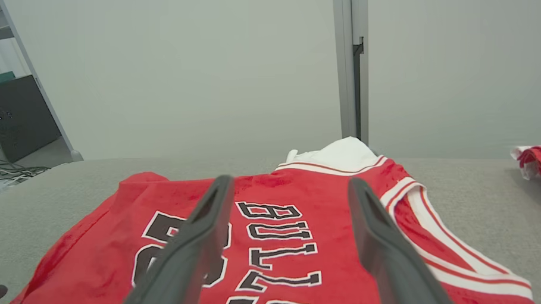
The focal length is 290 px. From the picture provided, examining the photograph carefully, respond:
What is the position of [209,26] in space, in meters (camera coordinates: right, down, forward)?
(-0.141, -0.292, 0.702)

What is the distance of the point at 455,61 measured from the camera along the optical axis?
0.550 m

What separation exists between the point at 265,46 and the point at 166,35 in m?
0.264

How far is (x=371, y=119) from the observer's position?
66.2 cm

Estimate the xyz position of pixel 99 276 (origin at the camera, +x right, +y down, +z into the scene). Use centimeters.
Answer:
(-14.7, 10.7, 25.0)

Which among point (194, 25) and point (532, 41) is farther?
point (194, 25)

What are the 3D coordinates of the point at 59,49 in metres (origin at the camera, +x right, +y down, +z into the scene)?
(-0.623, -0.303, 0.902)

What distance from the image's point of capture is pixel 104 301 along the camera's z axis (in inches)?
9.10

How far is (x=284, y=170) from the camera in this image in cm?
36.1

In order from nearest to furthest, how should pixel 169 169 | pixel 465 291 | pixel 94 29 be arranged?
pixel 465 291, pixel 169 169, pixel 94 29

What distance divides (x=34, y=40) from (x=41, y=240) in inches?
33.33

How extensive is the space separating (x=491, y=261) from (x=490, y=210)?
78 mm

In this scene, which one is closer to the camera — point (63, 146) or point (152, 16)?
point (152, 16)

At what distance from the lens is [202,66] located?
756mm

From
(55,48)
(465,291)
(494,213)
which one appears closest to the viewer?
(465,291)

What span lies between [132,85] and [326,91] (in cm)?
56.0

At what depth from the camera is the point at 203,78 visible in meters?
0.770

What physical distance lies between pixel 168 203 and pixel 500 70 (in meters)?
0.630

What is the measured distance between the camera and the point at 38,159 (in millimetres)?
1876

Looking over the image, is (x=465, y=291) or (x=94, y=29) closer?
(x=465, y=291)

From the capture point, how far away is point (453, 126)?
603 mm

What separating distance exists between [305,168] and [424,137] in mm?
415

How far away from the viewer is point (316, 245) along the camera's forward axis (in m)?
0.247
